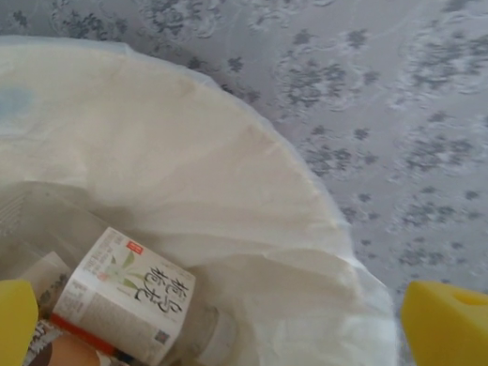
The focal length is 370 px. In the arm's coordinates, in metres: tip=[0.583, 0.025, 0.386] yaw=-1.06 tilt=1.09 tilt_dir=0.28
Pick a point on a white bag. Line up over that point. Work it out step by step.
White bag: pixel (165, 157)
Spot straight below the gripper: (110, 364)
Error right in the picture ≈ 0.009 m
Error up in the picture ≈ 0.119 m
Picture right, in the arm's axes = (cos(yaw), sin(yaw)) = (cos(-1.06), sin(-1.06)) = (0.489, -0.872)
Picture up, in the arm's axes = (-sin(yaw), cos(yaw)) = (0.872, 0.489)
Move = error right × picture right + error up × picture up = 0.009 × (0.489, -0.872) + 0.119 × (0.872, 0.489) = (0.108, 0.050) m
New position = tip + move = (0.583, 0.025) + (0.108, 0.050) = (0.691, 0.075) m
Distance to move = √(0.108² + 0.050²) = 0.119 m
Already lined up (within 0.02 m)? 0.119 ≥ 0.02, so no
